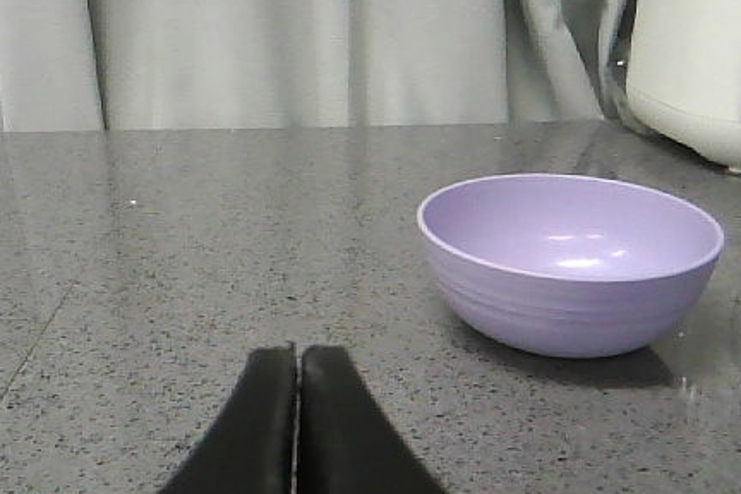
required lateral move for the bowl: right
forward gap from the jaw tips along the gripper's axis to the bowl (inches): 7.7
